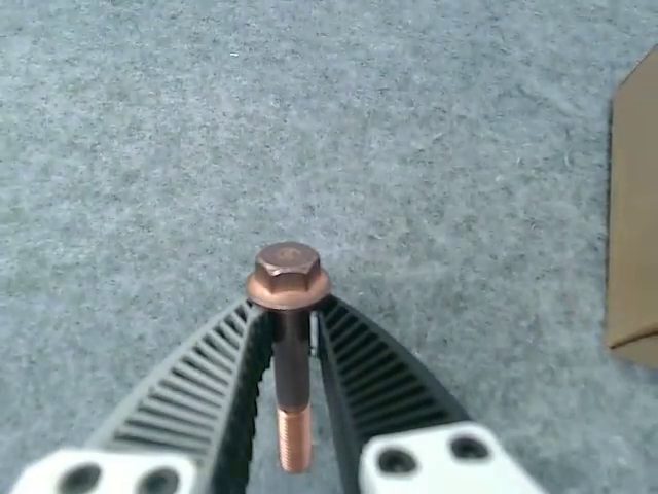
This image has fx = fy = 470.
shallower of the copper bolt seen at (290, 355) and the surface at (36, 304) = copper bolt seen at (290, 355)
